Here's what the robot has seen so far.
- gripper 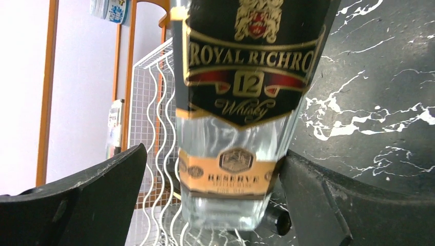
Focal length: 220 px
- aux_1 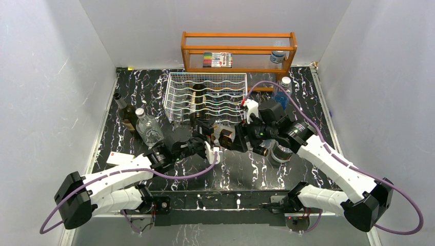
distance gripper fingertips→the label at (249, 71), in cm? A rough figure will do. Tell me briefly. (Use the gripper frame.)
7 cm, roughly.
